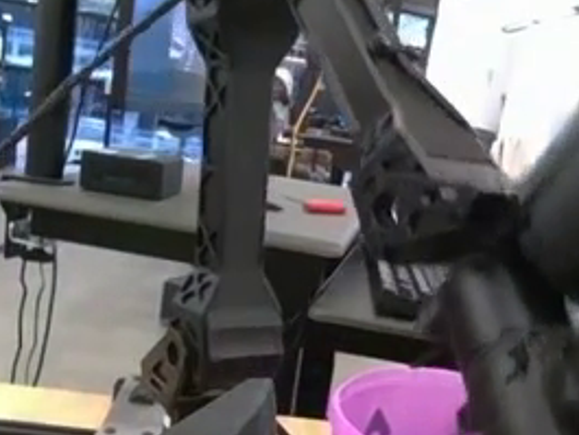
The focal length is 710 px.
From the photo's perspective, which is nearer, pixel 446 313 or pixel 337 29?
pixel 446 313

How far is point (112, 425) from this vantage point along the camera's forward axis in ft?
1.95

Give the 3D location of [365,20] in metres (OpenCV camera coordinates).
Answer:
(0.044, -0.109, 0.402)

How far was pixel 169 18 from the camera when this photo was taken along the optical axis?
89.4cm

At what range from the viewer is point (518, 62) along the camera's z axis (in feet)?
16.87

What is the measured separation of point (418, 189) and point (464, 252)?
0.117ft

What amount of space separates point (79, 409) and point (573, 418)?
0.52 m

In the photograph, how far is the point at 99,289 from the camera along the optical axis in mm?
3693

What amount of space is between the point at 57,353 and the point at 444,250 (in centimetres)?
278.3

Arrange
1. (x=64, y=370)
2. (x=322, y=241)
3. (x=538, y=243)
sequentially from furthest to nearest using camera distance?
(x=64, y=370)
(x=322, y=241)
(x=538, y=243)

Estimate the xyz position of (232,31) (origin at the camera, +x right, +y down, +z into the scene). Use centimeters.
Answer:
(-3.6, -12.4, 49.5)

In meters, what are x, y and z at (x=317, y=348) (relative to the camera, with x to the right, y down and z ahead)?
(0.038, 0.168, 0.897)

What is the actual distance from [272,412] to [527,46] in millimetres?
5444

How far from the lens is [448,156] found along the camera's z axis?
0.34 metres

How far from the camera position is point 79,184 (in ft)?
3.26

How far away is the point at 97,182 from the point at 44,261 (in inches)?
5.92

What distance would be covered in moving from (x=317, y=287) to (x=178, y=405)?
1.422 ft

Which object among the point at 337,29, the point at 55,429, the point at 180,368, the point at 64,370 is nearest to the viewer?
the point at 337,29

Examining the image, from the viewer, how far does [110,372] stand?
2.74 meters

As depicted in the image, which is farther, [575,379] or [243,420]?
[575,379]

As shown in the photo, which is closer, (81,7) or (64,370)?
(81,7)

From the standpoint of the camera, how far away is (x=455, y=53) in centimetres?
529.6

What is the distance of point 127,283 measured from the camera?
3.88 m
